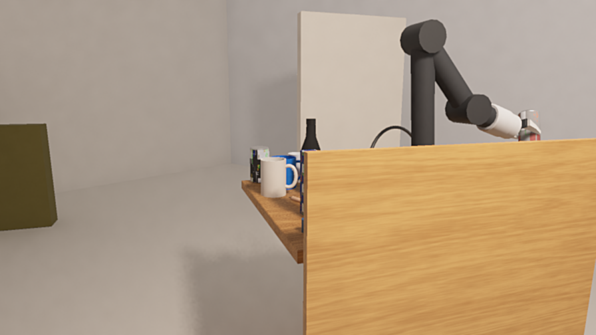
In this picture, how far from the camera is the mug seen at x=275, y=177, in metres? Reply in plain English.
The mug seen at x=275, y=177 sits about 1.164 m away.
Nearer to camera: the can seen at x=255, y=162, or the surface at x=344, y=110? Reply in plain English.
Closer: the can seen at x=255, y=162
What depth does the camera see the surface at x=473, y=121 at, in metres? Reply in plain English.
The camera is 0.942 m from the surface at x=473, y=121.
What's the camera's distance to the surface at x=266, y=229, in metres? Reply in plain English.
Estimated at 2.758 m.
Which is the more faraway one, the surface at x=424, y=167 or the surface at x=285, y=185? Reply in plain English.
Looks like the surface at x=285, y=185.
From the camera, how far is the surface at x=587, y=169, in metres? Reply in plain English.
About 0.868 m.
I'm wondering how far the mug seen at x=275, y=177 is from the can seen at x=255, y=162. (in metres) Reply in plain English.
Roughly 0.195 m.
